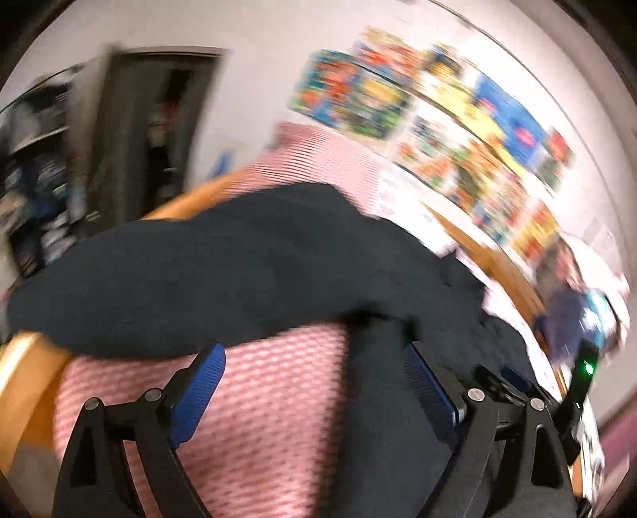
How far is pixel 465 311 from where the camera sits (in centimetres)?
47.2

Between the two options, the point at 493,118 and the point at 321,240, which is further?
the point at 493,118

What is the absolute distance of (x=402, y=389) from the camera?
185 mm

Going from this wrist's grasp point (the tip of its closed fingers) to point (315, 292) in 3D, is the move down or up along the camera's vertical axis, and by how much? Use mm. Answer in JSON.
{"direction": "up", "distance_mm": 23}

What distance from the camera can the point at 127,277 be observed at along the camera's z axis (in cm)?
14.4

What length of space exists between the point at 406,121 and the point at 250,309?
115.7 cm

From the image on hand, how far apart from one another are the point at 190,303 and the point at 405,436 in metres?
0.186

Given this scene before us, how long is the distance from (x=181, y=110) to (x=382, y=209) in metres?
1.420

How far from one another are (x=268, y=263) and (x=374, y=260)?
98 millimetres

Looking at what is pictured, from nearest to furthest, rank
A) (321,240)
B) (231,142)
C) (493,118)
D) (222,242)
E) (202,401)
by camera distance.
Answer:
1. (202,401)
2. (222,242)
3. (321,240)
4. (493,118)
5. (231,142)

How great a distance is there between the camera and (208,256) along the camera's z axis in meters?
0.178

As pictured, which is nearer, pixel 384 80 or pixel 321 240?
pixel 321 240

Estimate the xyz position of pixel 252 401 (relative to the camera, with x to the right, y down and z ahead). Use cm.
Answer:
(-4.2, 8.4, 14.8)

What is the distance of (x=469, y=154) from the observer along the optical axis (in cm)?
91.3

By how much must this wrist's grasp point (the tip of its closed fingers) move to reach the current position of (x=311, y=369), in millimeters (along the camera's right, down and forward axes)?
(-2, 38, 54)

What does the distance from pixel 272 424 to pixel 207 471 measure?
55 mm

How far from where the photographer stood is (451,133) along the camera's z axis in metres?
0.885

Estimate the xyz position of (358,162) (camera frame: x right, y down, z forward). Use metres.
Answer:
(0.095, -0.246, 0.480)

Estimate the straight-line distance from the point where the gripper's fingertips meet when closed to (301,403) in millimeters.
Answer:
63

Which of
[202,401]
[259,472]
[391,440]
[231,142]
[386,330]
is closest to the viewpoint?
[202,401]

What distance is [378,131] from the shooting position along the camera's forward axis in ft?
3.208

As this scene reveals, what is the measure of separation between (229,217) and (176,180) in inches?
55.55

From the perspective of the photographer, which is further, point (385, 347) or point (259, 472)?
point (385, 347)

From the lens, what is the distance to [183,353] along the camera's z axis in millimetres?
147

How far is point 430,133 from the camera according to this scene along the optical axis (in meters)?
0.917

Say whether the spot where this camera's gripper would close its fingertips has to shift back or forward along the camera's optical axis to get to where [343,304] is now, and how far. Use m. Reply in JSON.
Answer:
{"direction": "forward", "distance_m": 0.057}

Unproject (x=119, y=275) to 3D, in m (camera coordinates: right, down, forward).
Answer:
(-0.146, -0.001, 0.141)
